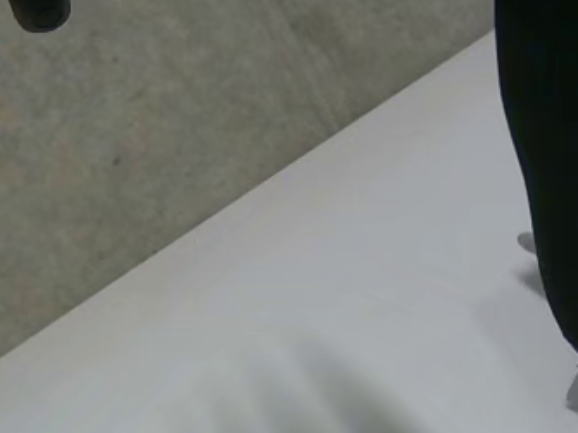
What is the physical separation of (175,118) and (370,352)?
1.341 ft

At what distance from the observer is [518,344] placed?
0.903ft

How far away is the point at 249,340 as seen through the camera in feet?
1.31

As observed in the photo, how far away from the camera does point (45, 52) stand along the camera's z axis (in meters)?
0.62

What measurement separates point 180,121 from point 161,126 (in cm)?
2.0

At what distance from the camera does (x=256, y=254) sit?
523 millimetres

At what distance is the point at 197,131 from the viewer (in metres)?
0.68

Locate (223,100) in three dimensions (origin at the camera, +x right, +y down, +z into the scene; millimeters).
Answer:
(-66, -115, 679)

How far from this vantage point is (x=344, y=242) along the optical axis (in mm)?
454

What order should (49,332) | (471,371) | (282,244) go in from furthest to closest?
(49,332) → (282,244) → (471,371)

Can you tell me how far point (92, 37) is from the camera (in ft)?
2.07

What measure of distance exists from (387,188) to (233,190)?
23.9cm

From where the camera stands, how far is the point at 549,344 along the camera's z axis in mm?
266

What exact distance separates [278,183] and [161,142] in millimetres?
123

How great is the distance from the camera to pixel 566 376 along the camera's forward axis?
0.25 m

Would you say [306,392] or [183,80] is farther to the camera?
[183,80]

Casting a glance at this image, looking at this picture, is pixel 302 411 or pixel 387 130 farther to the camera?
pixel 387 130

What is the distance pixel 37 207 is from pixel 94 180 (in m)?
0.06

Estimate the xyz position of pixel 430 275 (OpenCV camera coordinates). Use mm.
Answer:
(74, 31, 359)

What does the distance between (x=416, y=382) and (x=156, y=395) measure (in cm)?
18.1

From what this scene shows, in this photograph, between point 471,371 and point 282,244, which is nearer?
point 471,371

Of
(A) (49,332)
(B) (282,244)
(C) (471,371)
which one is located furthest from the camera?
(A) (49,332)

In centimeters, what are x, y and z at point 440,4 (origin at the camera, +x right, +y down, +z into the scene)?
(15.8, -22.3, 72.7)
